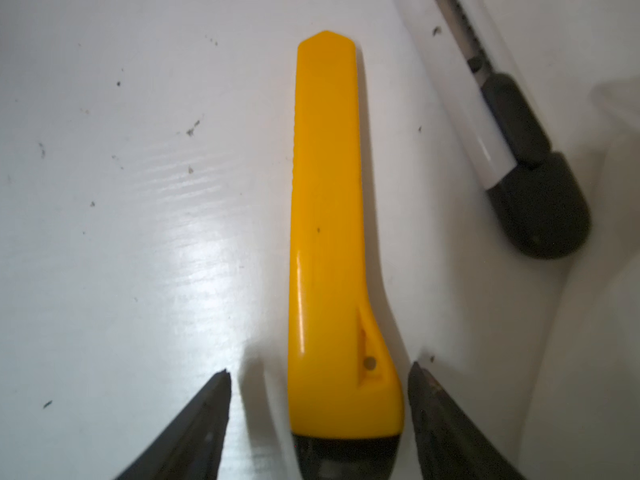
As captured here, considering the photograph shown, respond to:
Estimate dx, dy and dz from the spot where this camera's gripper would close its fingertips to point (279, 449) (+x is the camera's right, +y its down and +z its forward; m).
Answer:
(-0.014, 0.024, 0.006)

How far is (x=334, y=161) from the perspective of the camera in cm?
9.5

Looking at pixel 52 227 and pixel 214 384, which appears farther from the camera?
pixel 52 227

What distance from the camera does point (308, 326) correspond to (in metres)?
0.089

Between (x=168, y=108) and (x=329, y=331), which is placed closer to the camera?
(x=329, y=331)

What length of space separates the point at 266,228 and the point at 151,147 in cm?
5.8

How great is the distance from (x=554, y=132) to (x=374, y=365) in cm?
10.8

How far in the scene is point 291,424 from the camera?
88 mm

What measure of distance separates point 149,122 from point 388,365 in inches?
5.02

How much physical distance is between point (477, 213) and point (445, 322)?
0.041 m

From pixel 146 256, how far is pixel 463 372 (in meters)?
0.130

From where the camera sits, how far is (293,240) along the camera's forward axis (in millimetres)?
94

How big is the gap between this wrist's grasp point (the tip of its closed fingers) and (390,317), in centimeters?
3.6

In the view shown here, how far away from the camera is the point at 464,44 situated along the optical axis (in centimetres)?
10.6

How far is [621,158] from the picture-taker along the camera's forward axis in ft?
0.344

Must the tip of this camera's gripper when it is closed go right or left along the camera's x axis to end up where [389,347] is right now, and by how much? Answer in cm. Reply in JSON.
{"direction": "right", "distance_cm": 2.7}

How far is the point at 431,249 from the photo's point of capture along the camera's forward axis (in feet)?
0.342

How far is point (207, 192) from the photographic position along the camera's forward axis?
0.108 meters

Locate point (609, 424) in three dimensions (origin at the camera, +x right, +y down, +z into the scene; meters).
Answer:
(0.104, 0.062, 0.100)

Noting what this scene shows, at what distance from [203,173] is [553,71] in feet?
0.475

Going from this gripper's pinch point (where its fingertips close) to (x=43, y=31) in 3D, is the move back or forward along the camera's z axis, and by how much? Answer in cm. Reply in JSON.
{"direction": "forward", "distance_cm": 1.8}

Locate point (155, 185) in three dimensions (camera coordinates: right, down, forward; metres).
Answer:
(-0.067, -0.021, 0.109)

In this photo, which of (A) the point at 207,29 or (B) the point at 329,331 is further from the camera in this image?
(A) the point at 207,29

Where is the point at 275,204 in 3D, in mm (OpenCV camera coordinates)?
(-18, -13, 107)

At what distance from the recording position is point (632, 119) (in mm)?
105
